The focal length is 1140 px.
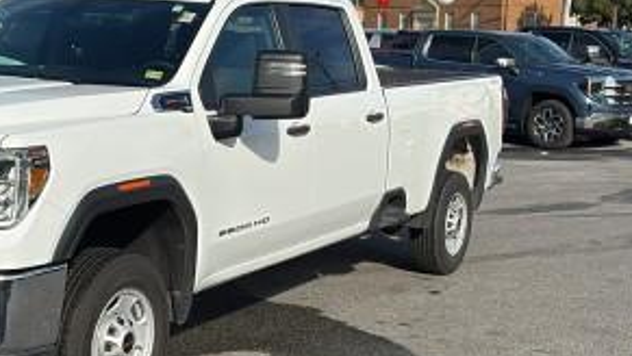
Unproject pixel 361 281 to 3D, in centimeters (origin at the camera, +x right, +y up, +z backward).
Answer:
(32, -73, -809)

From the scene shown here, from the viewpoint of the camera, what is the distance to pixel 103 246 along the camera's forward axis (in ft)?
15.8

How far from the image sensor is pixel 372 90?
7022mm

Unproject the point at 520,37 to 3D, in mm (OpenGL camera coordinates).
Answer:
(3345, 2313, -19244)

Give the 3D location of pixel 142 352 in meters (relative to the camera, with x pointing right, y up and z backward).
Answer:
(-0.77, -0.78, -5.01)

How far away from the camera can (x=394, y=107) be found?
7233mm

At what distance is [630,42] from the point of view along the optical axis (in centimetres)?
2215

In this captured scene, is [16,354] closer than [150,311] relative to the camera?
Yes

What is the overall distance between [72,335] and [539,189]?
951 centimetres

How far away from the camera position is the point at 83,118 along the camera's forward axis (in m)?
4.57

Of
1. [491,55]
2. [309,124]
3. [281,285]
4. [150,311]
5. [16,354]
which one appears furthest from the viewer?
[491,55]

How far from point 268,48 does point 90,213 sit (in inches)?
77.6

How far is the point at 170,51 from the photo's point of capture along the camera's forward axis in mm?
5457

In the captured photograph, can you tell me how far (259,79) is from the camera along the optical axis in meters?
5.19

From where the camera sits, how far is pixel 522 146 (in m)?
19.1

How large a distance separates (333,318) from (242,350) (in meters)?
0.98

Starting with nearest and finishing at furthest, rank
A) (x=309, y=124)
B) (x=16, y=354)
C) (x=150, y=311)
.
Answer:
(x=16, y=354) → (x=150, y=311) → (x=309, y=124)

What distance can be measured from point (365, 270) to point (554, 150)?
10523 mm

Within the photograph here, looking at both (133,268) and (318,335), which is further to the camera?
(318,335)

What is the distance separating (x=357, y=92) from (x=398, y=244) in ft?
9.02

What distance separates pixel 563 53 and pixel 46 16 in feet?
47.8

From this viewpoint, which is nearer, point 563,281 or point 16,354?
point 16,354

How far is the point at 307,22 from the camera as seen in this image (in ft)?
21.6
